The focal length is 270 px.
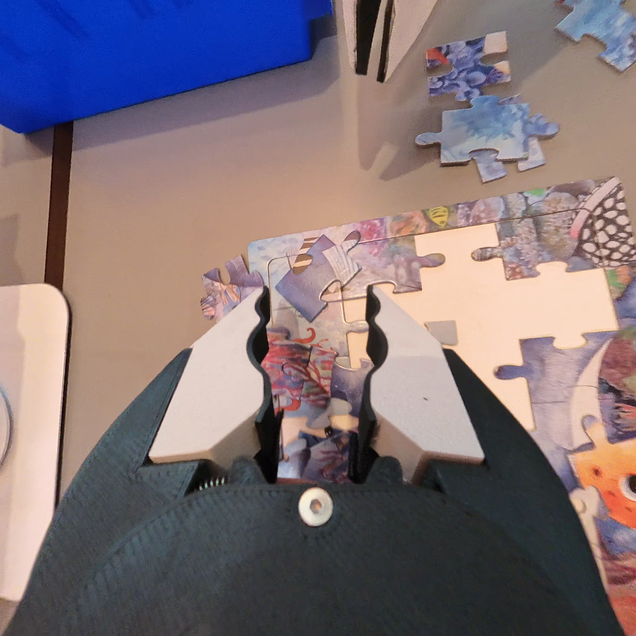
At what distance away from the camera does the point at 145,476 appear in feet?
0.189

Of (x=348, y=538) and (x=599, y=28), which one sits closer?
(x=348, y=538)

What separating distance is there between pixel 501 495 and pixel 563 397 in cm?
12.8

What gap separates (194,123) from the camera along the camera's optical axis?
0.206 meters

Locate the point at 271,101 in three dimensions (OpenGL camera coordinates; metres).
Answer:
(-0.033, 0.156, -0.195)

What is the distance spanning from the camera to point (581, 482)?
0.138m

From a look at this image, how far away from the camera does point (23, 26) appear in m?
0.156

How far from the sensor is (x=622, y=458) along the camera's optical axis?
135 mm

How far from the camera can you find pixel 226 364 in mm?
86

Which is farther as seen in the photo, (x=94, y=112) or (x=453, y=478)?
(x=94, y=112)

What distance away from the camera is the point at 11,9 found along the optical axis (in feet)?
0.485

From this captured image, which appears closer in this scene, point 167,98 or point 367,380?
point 367,380

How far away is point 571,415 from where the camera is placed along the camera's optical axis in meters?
0.142

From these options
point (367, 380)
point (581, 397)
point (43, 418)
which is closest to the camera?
point (367, 380)

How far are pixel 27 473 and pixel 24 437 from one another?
2.6cm

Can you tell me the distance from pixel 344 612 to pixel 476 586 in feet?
0.066

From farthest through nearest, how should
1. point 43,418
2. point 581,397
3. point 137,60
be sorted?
1. point 43,418
2. point 137,60
3. point 581,397

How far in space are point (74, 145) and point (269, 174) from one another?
0.179m

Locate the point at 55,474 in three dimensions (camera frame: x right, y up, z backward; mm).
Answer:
(-190, -112, -198)

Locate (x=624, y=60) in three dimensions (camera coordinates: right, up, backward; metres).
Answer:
(0.172, 0.145, -0.152)

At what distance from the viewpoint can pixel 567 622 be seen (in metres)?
0.038

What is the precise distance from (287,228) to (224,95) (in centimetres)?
11.9

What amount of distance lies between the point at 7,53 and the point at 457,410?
314 millimetres
